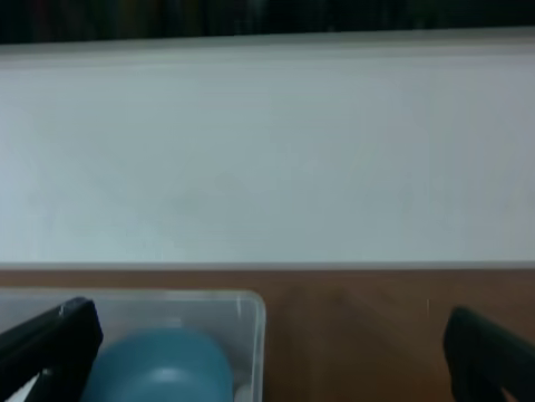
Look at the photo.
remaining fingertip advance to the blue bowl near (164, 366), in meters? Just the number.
0.238
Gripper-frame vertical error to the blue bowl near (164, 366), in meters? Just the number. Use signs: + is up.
-0.291
